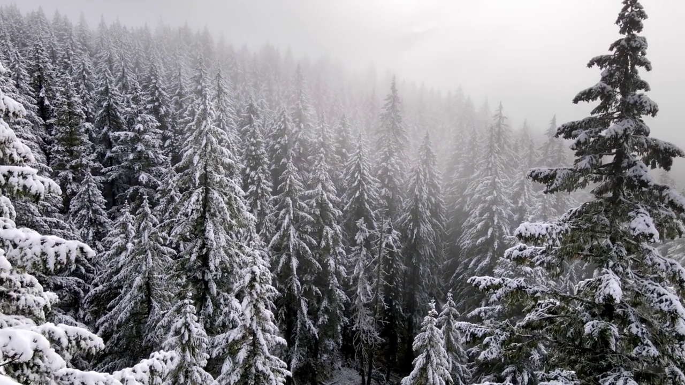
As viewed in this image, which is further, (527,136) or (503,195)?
(527,136)

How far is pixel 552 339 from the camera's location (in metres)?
8.05

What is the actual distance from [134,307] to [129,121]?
2318 centimetres

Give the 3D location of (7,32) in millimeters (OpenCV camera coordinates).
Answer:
(-43877, -20975, 45250)

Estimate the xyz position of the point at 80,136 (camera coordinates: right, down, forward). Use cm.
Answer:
(-1843, -393, 2428)

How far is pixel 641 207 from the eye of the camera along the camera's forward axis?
290 inches

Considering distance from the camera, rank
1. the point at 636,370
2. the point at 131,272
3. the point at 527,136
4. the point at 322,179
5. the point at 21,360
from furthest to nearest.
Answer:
the point at 527,136 > the point at 322,179 > the point at 131,272 > the point at 636,370 > the point at 21,360

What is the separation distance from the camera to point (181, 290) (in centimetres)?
1405

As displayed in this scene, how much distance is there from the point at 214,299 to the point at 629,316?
13808 millimetres

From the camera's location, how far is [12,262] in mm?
5309

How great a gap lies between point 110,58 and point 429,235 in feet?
172

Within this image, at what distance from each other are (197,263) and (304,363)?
1256 centimetres

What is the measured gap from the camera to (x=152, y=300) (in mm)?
15859

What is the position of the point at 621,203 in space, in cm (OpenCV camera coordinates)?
(621, 24, 770)

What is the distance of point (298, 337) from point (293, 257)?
198 inches

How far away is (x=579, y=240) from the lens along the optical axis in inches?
306

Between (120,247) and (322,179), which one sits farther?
(322,179)

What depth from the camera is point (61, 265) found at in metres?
4.84

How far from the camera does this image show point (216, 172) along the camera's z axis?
14.5 m

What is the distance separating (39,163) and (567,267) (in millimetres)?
34529

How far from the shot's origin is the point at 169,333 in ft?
35.6

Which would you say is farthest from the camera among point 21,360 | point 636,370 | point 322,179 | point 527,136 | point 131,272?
point 527,136

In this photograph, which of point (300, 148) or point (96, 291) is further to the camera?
point (300, 148)
